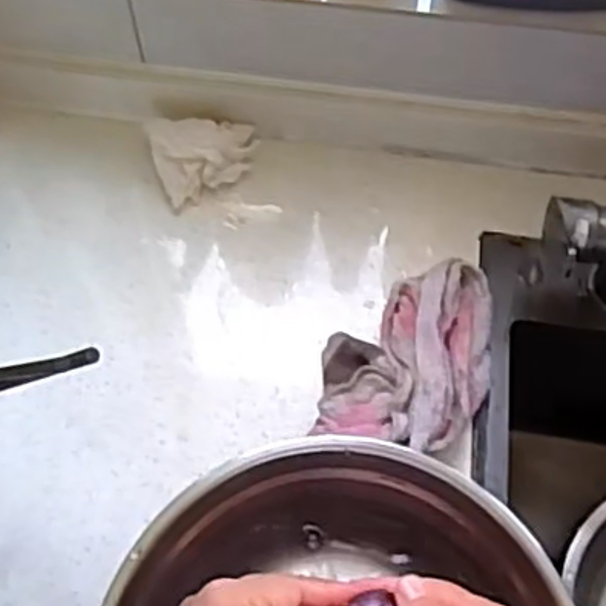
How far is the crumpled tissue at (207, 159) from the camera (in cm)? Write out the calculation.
Edges: (147, 142), (256, 142)
Physical size ≈ 8.4 cm
Size in the image = 256 - 147 = 109 px
Focal length ≈ 870 px
Distance = focal length × physical size / size in the image = 870 × 8.4 / 109 = 67.0 cm
